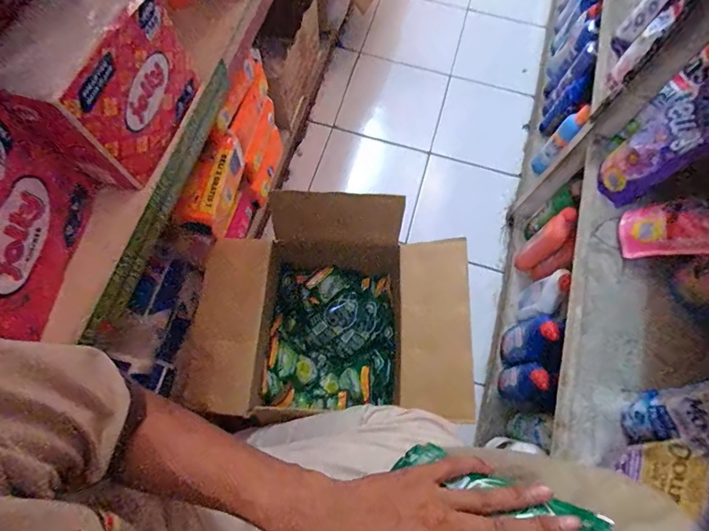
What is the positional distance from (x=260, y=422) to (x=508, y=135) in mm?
1386

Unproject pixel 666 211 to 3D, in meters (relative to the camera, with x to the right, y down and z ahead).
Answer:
(0.502, -0.087, 0.642)

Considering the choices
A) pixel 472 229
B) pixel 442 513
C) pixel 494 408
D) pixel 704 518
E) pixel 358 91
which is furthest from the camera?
pixel 358 91

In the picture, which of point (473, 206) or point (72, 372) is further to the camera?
point (473, 206)

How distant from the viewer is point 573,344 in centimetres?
63.7

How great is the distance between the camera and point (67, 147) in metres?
0.441

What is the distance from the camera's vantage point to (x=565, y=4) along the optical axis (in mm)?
1277

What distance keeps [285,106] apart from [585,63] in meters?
0.784

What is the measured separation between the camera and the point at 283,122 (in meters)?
1.066

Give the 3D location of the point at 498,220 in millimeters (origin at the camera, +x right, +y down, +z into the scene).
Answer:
(408, -128, 1130)

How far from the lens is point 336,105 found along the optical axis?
1.283 metres

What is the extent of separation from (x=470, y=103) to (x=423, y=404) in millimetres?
1252

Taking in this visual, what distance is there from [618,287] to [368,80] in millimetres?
1042

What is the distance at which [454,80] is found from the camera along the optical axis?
1.484 m

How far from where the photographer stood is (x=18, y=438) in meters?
0.240

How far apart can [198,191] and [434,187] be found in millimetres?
685

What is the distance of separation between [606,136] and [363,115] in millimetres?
881

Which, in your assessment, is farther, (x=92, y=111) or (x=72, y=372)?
(x=92, y=111)

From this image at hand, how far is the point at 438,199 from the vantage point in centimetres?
115.9

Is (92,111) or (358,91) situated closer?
(92,111)

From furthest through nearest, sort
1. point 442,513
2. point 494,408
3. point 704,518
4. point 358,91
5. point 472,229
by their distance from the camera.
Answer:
point 358,91, point 472,229, point 494,408, point 704,518, point 442,513

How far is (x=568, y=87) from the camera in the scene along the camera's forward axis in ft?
3.564

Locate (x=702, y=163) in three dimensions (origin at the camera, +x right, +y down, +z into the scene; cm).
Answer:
(52.9, -15.5, 60.8)
